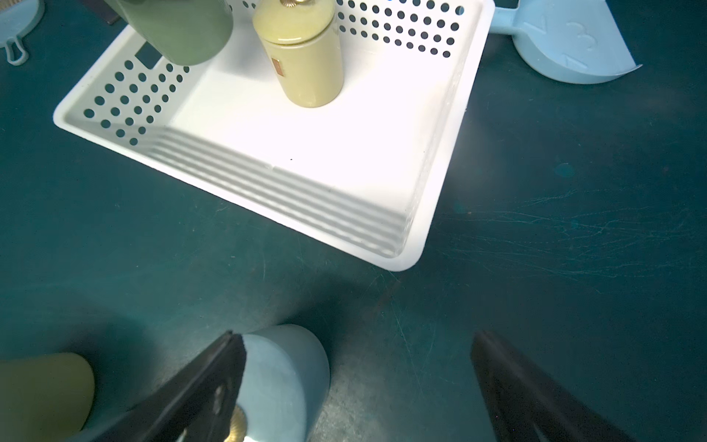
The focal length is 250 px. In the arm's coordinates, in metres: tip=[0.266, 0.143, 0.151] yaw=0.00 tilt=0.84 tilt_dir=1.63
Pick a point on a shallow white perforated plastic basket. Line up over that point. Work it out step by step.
Shallow white perforated plastic basket: at (340, 169)
Spot straight below the gripper: (363, 332)
Offset right in the picture: about -0.027 m
Offset up in the picture: about 0.158 m
Picture right, in the arm's axes = (cos(yaw), sin(yaw)) = (cos(0.00), sin(0.00)) = (1.000, 0.000)
Picture up, in the arm's axes = (-sin(yaw), cos(yaw)) = (0.000, 1.000)
Move = offset right * picture right + offset up * picture up = -0.027 * (1.000, 0.000) + 0.158 * (0.000, 1.000) = (-0.027, 0.158) m
Goal = tip + move = (0.266, 0.143) + (-0.027, 0.158) = (0.239, 0.301) m
Distance to move = sqrt((-0.027)^2 + 0.158^2) = 0.160 m
Lined up before moving (within 0.02 m)? 0.160 >= 0.02, so no
